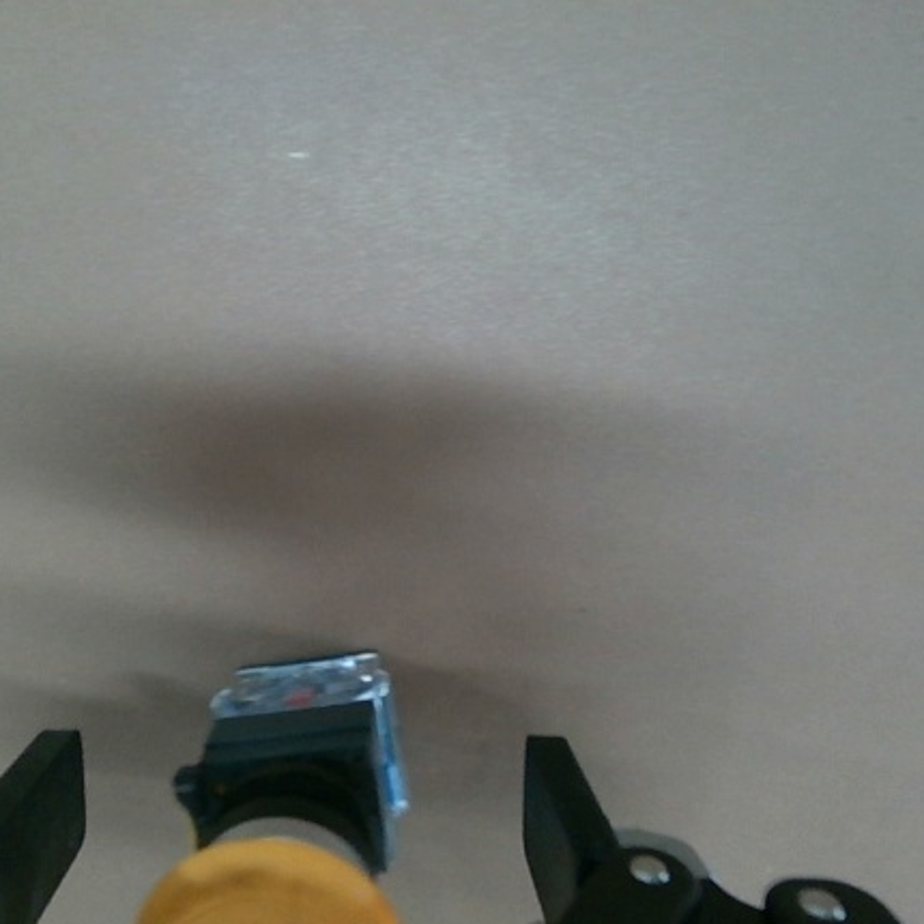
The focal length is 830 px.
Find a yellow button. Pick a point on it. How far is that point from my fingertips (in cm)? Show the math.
Where the fingertips would meet: pixel (311, 763), depth ≈ 16.4 cm
Yellow button: pixel (286, 854), depth ≈ 11.2 cm
Ahead = object depth - fingertip depth = 11.2 - 16.4 = -5.2 cm
Right of the fingertips ≈ 0.0 cm
Down from the fingertips ≈ -0.6 cm
Distance = sqrt(ahead^2 + right^2 + down^2) = sqrt((-5.2)^2 + 0.0^2 + (-0.6)^2) = 5.2 cm
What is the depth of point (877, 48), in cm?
16.2
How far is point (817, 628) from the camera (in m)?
0.181
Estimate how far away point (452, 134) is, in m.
0.166
